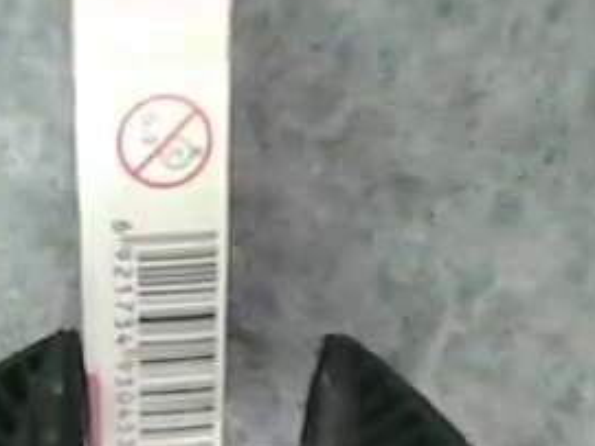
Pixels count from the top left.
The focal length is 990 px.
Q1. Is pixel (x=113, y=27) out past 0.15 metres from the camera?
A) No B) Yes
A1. A

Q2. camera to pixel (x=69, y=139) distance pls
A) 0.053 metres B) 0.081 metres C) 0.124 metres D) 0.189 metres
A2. C

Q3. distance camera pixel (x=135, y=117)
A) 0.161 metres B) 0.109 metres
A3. B

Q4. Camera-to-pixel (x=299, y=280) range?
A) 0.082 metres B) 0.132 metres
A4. B

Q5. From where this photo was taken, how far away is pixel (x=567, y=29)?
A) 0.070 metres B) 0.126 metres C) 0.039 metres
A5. B

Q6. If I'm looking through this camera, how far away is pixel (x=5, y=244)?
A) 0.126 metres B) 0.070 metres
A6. A

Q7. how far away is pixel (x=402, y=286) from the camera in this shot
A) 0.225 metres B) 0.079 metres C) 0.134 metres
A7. C

